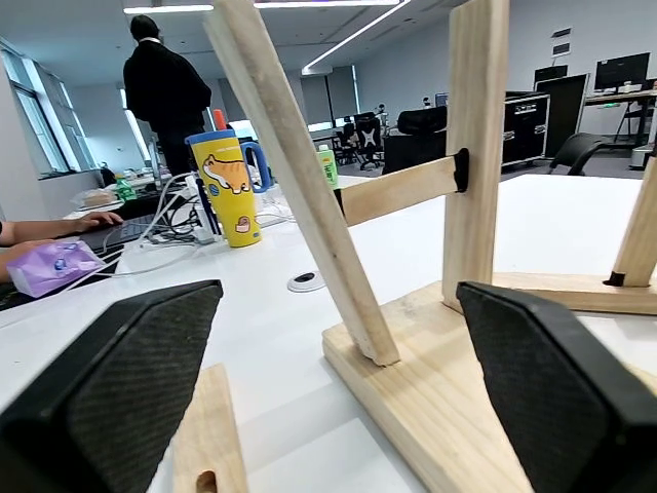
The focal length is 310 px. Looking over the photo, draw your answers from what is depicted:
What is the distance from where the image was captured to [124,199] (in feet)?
4.102

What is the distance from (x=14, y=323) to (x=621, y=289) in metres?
0.741

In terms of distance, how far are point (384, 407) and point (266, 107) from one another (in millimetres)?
175

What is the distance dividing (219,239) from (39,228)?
2.451 ft

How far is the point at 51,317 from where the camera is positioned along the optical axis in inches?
17.68

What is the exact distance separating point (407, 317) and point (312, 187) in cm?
14.6

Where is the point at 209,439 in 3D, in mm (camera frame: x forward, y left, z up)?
(187, 75, -102)

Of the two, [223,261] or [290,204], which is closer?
[290,204]

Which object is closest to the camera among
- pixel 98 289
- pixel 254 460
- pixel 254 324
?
pixel 254 460

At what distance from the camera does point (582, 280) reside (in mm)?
278

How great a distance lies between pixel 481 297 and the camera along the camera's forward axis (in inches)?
3.22

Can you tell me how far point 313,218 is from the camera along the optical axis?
0.169m

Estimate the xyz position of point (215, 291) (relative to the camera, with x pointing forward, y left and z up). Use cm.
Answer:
(9.0, 3.5, -0.7)

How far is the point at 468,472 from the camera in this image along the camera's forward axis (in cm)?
14.3

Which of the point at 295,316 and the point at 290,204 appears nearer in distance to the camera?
the point at 290,204

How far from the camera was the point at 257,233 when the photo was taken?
0.632m

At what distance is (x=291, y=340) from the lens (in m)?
0.296

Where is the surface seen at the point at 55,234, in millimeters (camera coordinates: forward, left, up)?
(985, 885, 107)

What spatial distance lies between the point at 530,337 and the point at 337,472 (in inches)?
6.04

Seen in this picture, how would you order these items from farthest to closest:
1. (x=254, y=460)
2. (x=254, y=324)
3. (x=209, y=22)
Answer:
1. (x=254, y=324)
2. (x=254, y=460)
3. (x=209, y=22)

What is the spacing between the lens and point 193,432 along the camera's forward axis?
193mm

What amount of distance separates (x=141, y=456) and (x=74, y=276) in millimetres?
683

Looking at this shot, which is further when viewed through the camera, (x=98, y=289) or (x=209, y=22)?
(x=98, y=289)
